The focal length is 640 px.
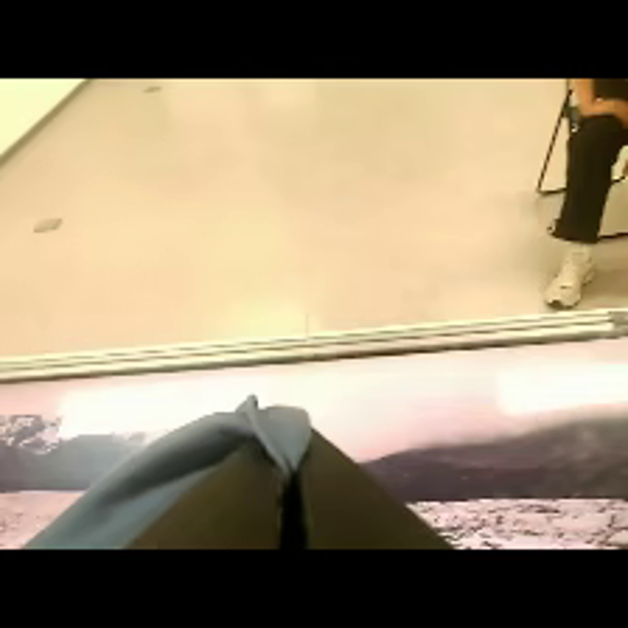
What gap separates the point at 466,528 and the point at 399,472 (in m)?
0.12

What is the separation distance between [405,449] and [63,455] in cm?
51.6

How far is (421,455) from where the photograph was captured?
911mm

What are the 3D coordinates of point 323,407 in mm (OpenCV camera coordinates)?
(80, 93, 1015)

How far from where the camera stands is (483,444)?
3.013 ft

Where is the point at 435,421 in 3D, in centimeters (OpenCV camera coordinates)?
(24.4, 10.9, 96.6)

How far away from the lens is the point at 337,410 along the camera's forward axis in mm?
1007

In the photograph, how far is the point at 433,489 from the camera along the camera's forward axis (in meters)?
0.86

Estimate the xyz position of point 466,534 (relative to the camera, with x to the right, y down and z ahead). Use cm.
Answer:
(24.1, 23.0, 80.0)

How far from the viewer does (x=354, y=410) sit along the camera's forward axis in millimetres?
1003

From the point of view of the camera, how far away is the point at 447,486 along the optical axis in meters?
0.86

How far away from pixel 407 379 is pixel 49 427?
588 millimetres

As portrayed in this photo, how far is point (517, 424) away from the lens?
3.092 feet

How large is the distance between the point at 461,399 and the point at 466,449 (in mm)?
112

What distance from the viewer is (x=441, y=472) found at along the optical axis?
884 millimetres

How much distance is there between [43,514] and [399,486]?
0.49m

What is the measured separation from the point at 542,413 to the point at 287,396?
388 millimetres

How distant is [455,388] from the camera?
1021mm
